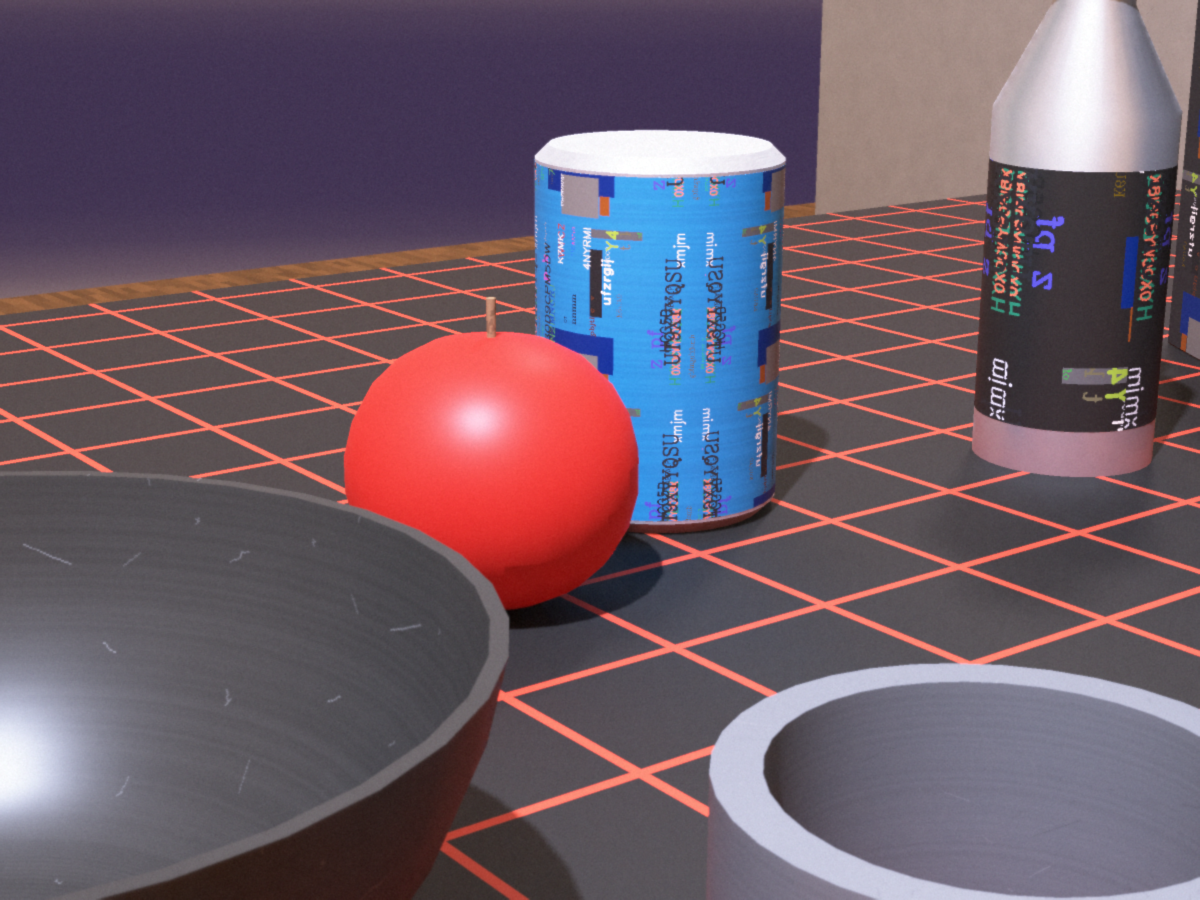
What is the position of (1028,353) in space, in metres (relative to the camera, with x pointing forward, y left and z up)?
(0.620, -0.138, 0.031)

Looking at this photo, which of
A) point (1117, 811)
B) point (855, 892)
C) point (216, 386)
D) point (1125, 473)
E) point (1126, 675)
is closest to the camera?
point (855, 892)

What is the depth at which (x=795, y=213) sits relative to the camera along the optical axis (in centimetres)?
612.9

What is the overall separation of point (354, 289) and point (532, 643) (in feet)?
1.522

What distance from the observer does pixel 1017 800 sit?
34.1cm

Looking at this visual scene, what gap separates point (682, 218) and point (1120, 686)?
0.782ft

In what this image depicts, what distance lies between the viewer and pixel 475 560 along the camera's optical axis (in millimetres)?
473

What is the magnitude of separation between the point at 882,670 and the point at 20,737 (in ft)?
0.540

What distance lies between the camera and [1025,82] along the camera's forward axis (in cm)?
60.9

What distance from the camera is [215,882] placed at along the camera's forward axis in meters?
0.228

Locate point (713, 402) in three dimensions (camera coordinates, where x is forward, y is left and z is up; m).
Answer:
(0.555, -0.033, 0.014)

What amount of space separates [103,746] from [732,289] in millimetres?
246

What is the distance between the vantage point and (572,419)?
1.560 ft

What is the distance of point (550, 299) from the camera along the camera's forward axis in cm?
56.2

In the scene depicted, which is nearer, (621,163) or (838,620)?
(838,620)

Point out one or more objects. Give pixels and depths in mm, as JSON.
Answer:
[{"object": "can", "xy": [672, 305], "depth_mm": 544}]

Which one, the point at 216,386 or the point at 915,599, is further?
the point at 216,386

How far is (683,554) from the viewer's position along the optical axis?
0.549 meters
